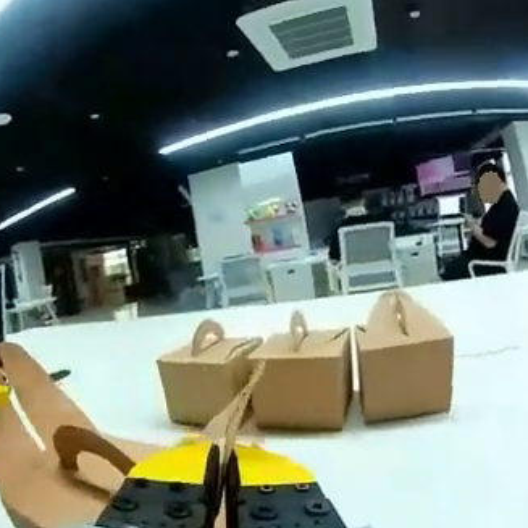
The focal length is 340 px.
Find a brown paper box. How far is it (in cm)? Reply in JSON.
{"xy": [204, 375], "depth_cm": 35.7}
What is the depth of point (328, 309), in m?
0.89
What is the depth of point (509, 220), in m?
1.56
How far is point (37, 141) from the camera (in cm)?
313.7
